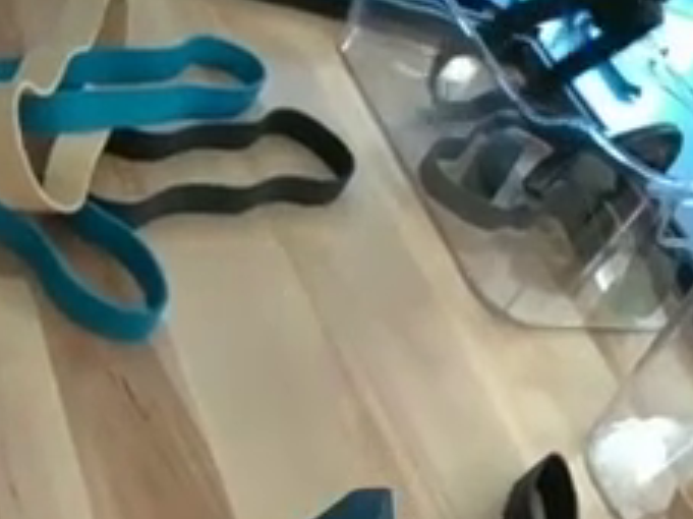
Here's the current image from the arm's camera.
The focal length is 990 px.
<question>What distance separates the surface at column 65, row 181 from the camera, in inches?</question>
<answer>roughly 14.5 in</answer>
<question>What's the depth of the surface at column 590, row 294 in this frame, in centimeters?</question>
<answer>roughly 50.0 cm</answer>
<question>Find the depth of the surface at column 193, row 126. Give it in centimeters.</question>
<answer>roughly 44.0 cm</answer>
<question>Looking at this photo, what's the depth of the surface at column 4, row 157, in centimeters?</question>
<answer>roughly 33.9 cm</answer>
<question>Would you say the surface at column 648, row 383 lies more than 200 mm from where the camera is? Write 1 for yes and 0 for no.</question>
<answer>1</answer>
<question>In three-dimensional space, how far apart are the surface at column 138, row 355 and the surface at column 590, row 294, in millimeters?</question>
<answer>roughly 247 mm</answer>
